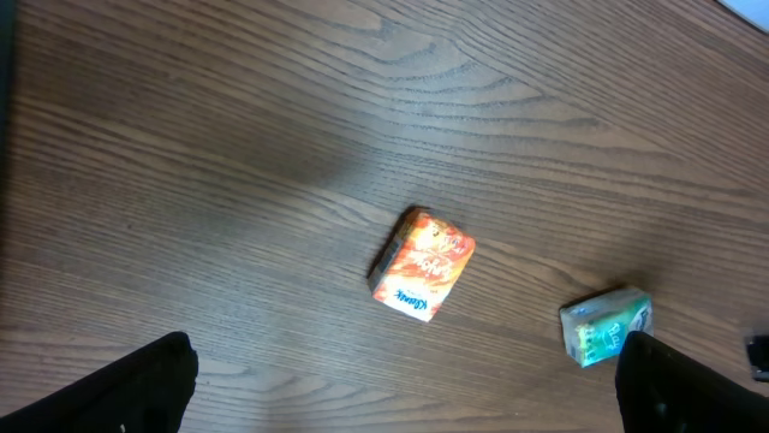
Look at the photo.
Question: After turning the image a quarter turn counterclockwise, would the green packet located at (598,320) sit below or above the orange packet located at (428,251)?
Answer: above

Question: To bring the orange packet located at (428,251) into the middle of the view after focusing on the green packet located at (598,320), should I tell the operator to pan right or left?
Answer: left

